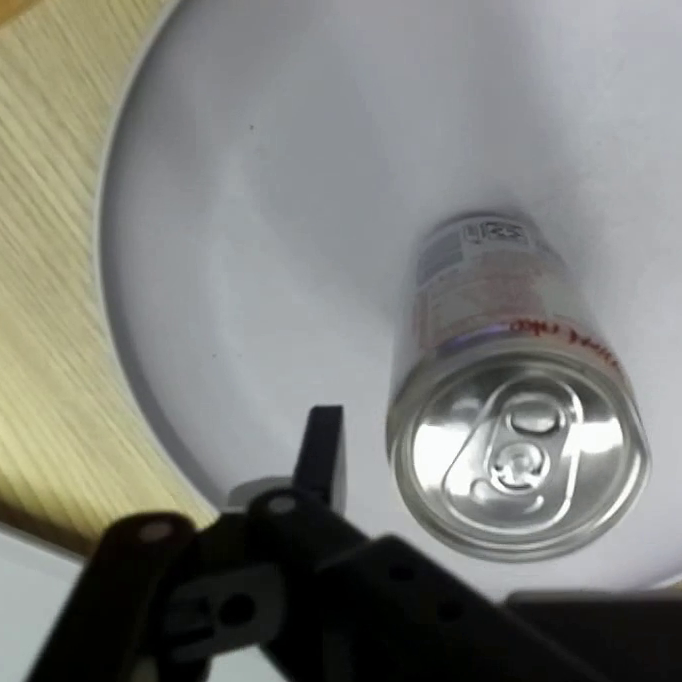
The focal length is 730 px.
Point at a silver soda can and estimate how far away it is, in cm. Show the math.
Pixel: (519, 456)
Opposite edges: (386, 423), (614, 356)
Span in pixels = √((614 - 386)² + (423 - 356)²) = 238 px
Actual span ≈ 5.0 cm
Depth = focal length · actual span / span in pixels = 730 · 5.0 / 238 = 15.3 cm
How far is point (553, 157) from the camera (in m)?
0.23
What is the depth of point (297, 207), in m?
0.24
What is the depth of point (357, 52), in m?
0.22
